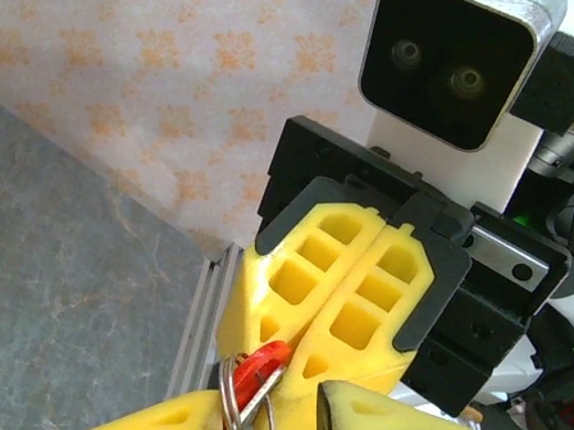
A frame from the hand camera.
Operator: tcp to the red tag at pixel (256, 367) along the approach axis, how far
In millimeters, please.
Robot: 11
